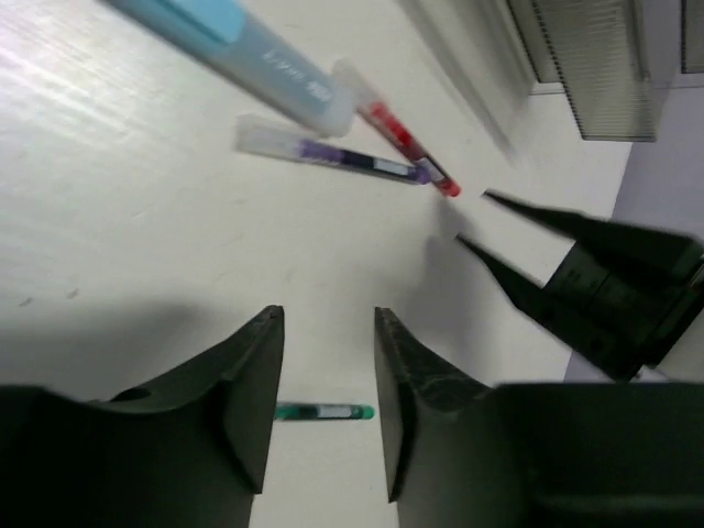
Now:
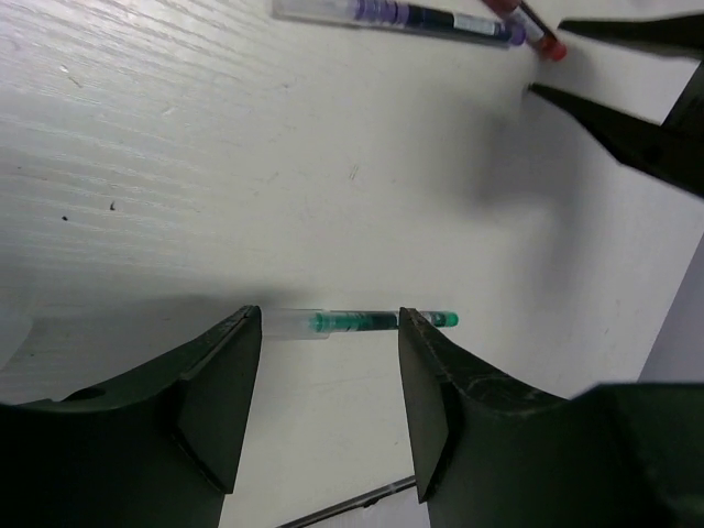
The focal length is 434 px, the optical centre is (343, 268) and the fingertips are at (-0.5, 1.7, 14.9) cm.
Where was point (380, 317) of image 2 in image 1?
[305, 409]
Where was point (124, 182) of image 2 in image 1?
[89, 272]
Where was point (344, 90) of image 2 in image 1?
[287, 208]
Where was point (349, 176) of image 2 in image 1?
[286, 279]
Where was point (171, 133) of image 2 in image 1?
[138, 233]
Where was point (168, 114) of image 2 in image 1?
[138, 218]
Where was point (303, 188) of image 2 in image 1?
[246, 286]
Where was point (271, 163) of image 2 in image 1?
[221, 263]
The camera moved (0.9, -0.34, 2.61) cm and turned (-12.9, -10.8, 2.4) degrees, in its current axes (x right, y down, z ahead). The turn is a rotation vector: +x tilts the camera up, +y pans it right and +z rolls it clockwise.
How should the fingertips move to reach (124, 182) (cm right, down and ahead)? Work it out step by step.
Same point in image 1: (89, 272)
Lens distortion: small
Corrected for the turn = (89, 272) rotated by (12.9, 10.8, -2.4) degrees = (184, 185)
Parallax in x = 184 - 124 = 60 px
Pixels from centre = 184 - 343 = -159 px
Depth = (focal length * move right - pixels from centre * move ahead) / parallax = (434 * 0.9 - (-159) * 2.61) / 60 = (390.6 - (-414.99)) / 60 = 805.59 / 60 = 13.4 cm
Right of the camera = (x - centre x) * depth / focal length = (124 - 343) * 13.4 / 434 = -6.8 cm
Down from the camera = (y - centre y) * depth / focal length = (182 - 268) * 13.4 / 434 = -2.7 cm
From the fingertips = (right, down, depth) - fingertips = (-6.8, -2.7, 13.4) - (-0.5, 1.7, 14.9) = (-6.3, -4.4, -1.5) cm
Between the fingers? no
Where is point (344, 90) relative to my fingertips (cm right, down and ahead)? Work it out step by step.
Same point in image 1: (287, 208)
Lens distortion: small
Corrected for the turn = (287, 208) rotated by (12.9, 10.8, -2.4) degrees = (364, 105)
Parallax in x = 364 - 344 = 20 px
Pixels from centre = 364 - 343 = 21 px
Depth = (focal length * move right - pixels from centre * move ahead) / parallax = (434 * 0.9 - 21 * 2.61) / 20 = (390.6 - 54.81) / 20 = 335.79 / 20 = 16.8 cm
Right of the camera = (x - centre x) * depth / focal length = (344 - 343) * 16.8 / 434 = 0.0 cm
Down from the camera = (y - centre y) * depth / focal length = (90 - 268) * 16.8 / 434 = -6.9 cm
From the fingertips = (right, down, depth) - fingertips = (0.0, -6.9, 16.8) - (-0.5, 1.7, 14.9) = (0.5, -8.6, 1.9) cm
Between the fingers? no
